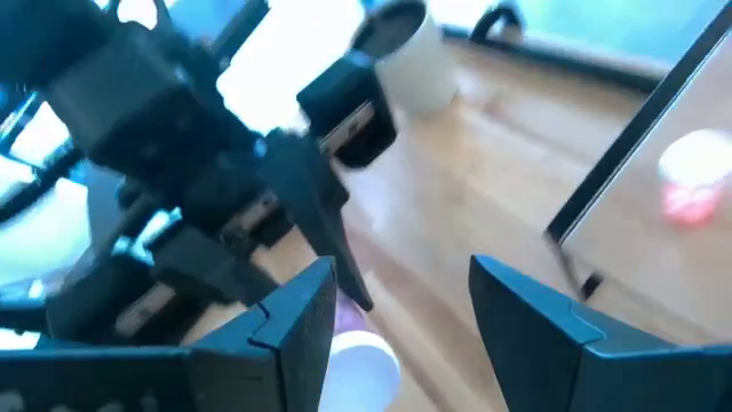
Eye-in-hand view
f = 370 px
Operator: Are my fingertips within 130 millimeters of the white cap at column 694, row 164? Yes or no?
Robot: No.
